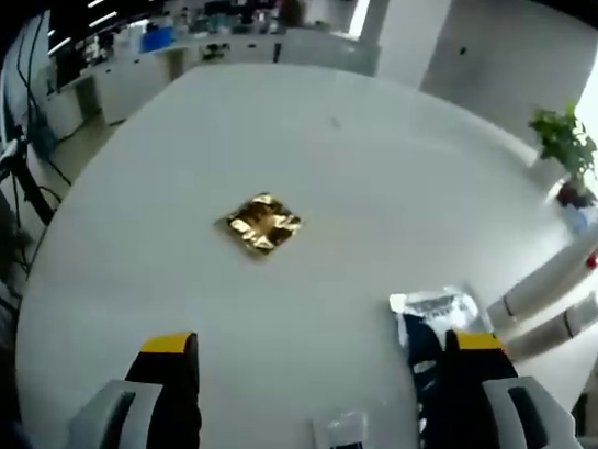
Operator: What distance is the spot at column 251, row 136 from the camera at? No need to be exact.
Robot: The spot at column 251, row 136 sits about 33 centimetres away.
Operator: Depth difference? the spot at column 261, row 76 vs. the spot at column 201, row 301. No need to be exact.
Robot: It's 42 centimetres deeper.
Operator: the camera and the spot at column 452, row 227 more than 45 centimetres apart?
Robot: no
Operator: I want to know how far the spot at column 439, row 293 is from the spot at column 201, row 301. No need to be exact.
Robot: I get 21 centimetres.
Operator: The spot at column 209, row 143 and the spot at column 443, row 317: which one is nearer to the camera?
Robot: The spot at column 443, row 317 sits closer.
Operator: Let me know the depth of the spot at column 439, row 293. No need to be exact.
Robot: Its depth is about 19 centimetres.
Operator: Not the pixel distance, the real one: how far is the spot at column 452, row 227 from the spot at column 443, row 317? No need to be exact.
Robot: Estimated: 13 centimetres.
